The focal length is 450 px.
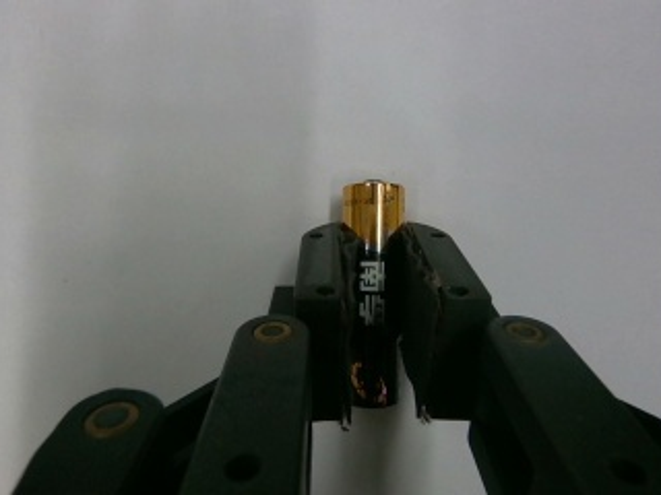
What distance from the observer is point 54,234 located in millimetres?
112

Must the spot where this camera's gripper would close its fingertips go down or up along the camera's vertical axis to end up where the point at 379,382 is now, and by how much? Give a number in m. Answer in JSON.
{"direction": "down", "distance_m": 0.019}

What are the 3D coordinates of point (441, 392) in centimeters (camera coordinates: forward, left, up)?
(7.3, -1.8, -2.4)

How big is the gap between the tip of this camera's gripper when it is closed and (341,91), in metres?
0.048

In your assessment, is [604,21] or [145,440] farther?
[604,21]

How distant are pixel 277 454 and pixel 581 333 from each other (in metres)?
0.095

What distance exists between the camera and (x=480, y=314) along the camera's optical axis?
2.70 inches

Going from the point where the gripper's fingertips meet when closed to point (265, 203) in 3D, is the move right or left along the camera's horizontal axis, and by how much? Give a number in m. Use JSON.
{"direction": "left", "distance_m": 0.026}

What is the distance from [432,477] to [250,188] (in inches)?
3.35

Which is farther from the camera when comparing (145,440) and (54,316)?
(54,316)

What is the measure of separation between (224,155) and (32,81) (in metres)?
0.053

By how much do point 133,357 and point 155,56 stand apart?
76 mm

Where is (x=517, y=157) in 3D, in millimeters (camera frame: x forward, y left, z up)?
(114, -48, 23)

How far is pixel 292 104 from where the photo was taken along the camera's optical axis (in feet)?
0.373

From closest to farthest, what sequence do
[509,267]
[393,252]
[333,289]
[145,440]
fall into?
[145,440]
[333,289]
[393,252]
[509,267]

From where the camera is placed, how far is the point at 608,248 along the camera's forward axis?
11.3 cm

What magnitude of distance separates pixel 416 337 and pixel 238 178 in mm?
61

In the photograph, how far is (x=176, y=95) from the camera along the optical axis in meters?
0.113

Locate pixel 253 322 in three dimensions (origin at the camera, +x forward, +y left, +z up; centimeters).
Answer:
(6.9, 1.2, -1.2)

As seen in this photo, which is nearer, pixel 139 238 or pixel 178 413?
pixel 178 413

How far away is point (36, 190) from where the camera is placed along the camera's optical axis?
11.2 centimetres

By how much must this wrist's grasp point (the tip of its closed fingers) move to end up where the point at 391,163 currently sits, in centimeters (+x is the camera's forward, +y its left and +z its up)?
(0.0, -0.6, 2.9)

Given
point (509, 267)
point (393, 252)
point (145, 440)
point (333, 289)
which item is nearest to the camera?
point (145, 440)

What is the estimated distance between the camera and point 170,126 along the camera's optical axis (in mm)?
113

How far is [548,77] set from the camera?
0.115 metres

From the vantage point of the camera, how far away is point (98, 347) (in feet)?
0.363
